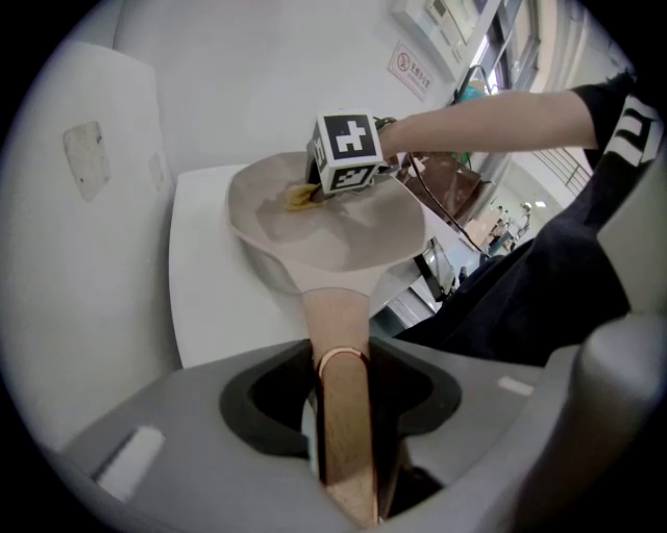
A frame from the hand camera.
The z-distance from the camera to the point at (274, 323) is 0.148 meters.
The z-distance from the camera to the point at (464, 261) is 2.025 meters.
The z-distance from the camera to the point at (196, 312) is 0.122 meters.
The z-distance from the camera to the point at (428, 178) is 0.572 meters.
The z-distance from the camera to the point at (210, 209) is 0.204 meters.
